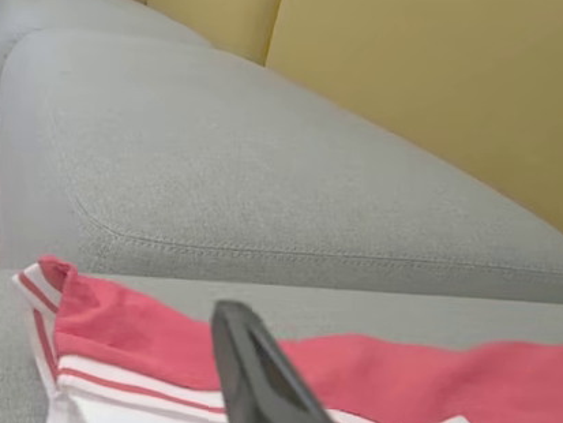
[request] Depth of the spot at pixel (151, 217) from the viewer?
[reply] 556 millimeters
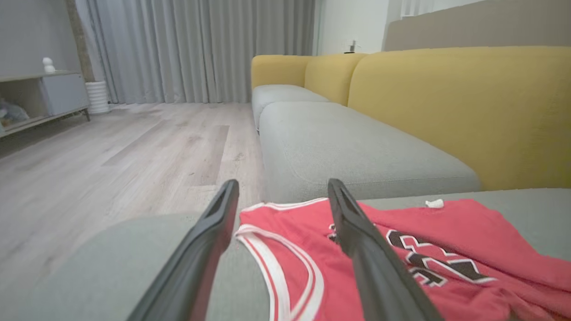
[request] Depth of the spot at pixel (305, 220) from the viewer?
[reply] 330 millimeters
